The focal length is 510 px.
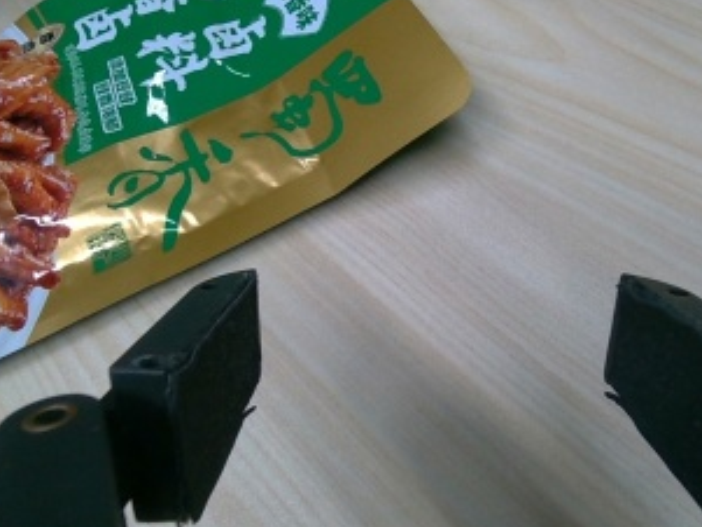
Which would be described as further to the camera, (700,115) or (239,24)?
(239,24)

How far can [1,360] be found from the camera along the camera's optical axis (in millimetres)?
167

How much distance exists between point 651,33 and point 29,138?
0.222m

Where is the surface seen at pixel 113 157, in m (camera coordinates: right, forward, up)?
(-0.082, 0.181, 0.037)

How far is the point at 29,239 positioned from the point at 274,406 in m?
0.104

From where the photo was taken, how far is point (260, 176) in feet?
0.553

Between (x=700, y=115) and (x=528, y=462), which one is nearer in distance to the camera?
(x=528, y=462)

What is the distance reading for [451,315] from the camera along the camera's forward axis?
0.138 metres

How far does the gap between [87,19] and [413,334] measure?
0.192 metres

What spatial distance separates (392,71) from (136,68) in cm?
10.1

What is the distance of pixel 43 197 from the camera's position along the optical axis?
17.9 cm

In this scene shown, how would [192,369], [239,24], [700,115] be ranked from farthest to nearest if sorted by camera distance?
[239,24]
[700,115]
[192,369]

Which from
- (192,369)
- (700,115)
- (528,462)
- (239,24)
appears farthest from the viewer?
(239,24)

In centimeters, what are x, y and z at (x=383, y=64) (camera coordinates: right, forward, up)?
(1.1, 16.7, 6.6)

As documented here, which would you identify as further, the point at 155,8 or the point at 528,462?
the point at 155,8

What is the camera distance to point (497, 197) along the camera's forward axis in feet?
0.493

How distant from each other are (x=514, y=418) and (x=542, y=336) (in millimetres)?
22

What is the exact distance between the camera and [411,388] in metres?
0.133

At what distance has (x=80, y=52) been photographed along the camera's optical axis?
210mm

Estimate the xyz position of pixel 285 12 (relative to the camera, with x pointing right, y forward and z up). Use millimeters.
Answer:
(-25, 196, 96)

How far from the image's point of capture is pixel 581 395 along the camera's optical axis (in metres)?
0.122

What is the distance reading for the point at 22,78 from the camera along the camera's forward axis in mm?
211

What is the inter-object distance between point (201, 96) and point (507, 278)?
12.8 cm
